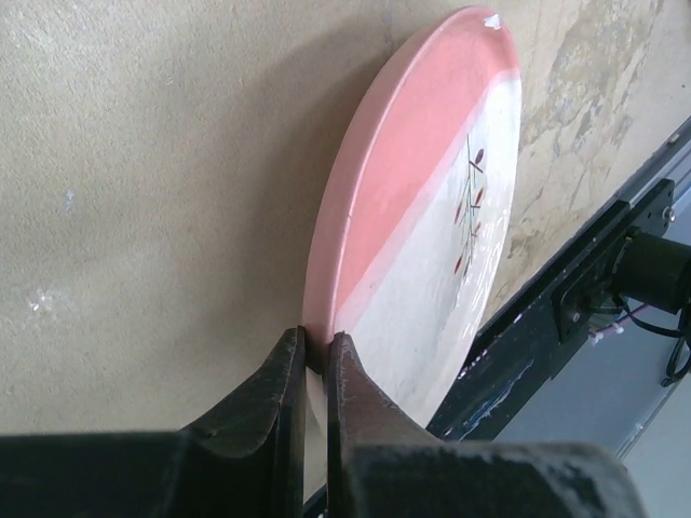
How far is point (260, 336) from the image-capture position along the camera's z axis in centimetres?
22.8

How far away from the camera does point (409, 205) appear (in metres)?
0.214

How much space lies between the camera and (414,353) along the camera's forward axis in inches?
10.25

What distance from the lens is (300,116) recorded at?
0.653 ft

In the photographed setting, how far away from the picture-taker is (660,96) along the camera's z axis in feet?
1.340

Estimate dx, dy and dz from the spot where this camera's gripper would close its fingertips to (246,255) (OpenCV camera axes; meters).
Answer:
(-0.036, -0.027, 0.059)

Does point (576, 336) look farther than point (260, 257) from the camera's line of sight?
Yes

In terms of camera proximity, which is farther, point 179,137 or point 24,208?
point 179,137

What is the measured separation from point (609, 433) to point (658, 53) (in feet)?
1.773

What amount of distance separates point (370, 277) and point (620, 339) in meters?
0.487

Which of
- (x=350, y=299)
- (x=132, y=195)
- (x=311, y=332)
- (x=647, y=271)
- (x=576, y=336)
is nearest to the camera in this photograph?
(x=311, y=332)

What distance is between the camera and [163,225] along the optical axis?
17.9 cm

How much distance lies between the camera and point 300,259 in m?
0.227

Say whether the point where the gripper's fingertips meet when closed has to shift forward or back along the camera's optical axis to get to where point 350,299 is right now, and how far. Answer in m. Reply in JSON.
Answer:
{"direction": "forward", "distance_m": 0.044}

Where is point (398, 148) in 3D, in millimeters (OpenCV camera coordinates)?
(22, -47, 196)

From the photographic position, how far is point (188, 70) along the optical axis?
0.165 metres

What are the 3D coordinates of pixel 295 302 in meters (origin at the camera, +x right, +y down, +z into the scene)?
(-0.025, 0.022, 0.234)

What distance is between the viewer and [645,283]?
41.7 centimetres

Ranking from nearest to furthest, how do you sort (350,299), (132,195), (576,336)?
(132,195) → (350,299) → (576,336)

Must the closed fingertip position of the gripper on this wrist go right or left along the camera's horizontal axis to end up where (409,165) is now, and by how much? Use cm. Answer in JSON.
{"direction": "right", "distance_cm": 3.6}

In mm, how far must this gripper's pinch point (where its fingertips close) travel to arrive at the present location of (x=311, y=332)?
11

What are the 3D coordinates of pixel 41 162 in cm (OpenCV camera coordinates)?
(-9.7, -3.1, 14.8)

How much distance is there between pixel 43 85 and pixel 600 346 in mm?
560

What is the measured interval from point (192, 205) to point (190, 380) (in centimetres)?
8.2

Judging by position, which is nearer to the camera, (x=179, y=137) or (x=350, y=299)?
(x=179, y=137)

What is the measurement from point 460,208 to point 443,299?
0.054 m

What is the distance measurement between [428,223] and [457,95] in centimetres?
6.2
